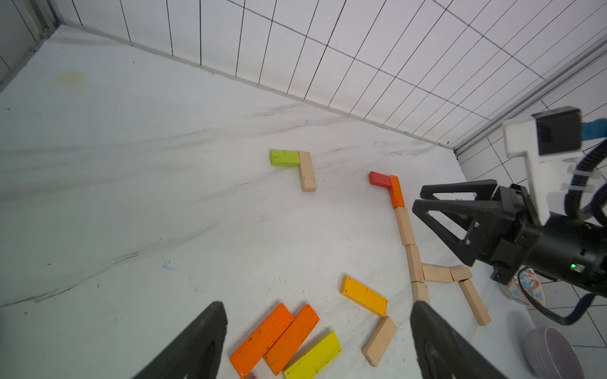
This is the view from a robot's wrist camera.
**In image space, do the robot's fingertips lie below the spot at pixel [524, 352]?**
No.

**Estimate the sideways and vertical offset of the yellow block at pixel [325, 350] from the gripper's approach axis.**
0.7 in to the right / 10.0 in down.

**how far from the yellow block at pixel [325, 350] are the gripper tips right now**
11.1 in.

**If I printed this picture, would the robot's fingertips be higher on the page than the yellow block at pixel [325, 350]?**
Yes.

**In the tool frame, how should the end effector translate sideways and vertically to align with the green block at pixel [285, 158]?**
2.3 in to the left / 2.2 in down.

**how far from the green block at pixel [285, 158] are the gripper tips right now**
14.5 in.

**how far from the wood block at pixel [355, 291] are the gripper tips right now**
12.4 in.

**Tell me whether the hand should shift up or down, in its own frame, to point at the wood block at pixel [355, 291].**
Down.

